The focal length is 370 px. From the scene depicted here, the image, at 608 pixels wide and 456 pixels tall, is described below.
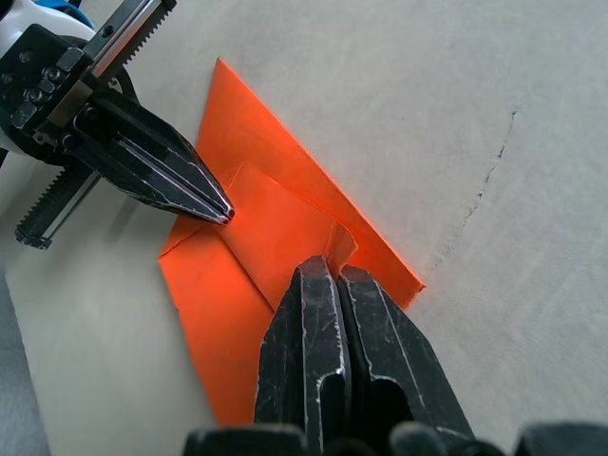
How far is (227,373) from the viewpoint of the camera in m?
0.11

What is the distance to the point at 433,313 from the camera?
88 millimetres

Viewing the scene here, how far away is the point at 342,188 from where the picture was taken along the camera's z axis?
0.11 m

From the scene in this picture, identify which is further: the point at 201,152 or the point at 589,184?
the point at 201,152

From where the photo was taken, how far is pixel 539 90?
3.38 inches

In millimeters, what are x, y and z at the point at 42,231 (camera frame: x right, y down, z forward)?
(-112, 2, 157)

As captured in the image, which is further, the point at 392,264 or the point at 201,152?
the point at 201,152

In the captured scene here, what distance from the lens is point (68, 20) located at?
166 millimetres

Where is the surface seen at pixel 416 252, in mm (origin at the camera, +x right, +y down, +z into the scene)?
(28, 7, 93)

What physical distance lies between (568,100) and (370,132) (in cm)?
4.8

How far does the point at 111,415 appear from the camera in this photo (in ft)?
0.46

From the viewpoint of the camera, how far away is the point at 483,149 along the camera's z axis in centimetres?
9.0

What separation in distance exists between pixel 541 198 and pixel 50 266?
22.1 cm

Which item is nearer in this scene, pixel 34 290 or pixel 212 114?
pixel 212 114

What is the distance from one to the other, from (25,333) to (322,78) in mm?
197

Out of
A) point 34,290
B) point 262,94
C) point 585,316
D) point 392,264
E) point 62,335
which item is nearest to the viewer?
point 585,316

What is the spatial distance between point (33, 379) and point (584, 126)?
0.767 feet

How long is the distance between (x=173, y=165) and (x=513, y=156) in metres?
0.10

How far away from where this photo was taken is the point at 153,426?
0.12 meters

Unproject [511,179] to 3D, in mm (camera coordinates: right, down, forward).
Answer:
(48, -11, 84)

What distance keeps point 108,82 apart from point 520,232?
16.2 centimetres

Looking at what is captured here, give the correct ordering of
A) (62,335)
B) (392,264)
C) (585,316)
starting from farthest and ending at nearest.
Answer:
(62,335) > (392,264) > (585,316)

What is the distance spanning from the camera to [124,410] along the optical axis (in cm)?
13.5
